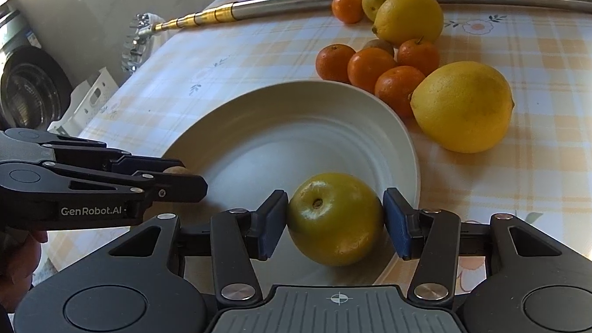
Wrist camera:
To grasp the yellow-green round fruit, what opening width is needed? ~3.8 cm
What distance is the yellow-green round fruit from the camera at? ~12.1 cm
